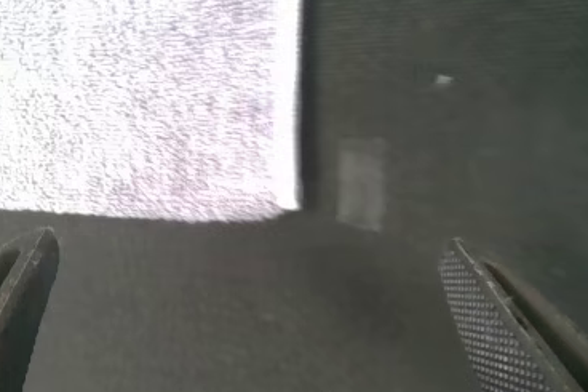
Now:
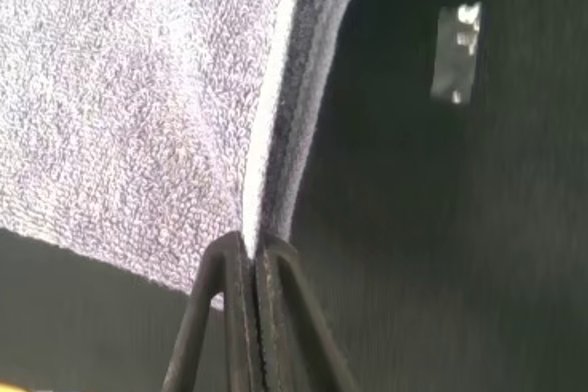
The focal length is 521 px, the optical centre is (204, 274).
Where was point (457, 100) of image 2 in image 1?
[366, 228]
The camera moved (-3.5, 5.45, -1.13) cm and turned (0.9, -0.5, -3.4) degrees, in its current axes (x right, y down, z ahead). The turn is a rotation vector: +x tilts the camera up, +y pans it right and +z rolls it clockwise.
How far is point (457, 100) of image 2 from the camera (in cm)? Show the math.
Same point in image 1: (366, 228)
Lens distortion: small
With the camera's turn undone = (366, 228) rotated by (-0.9, 0.5, 3.4) degrees = (373, 246)
Parallax in y = 246 - 100 = 146 px
Pixels from centre = 246 - 274 = -28 px
Depth = (focal length * move down - pixels from centre * move ahead) / parallax = (521 * 5.45 - (-28) * (-1.13)) / 146 = (2839.45 - 31.64) / 146 = 2807.81 / 146 = 19.2 cm
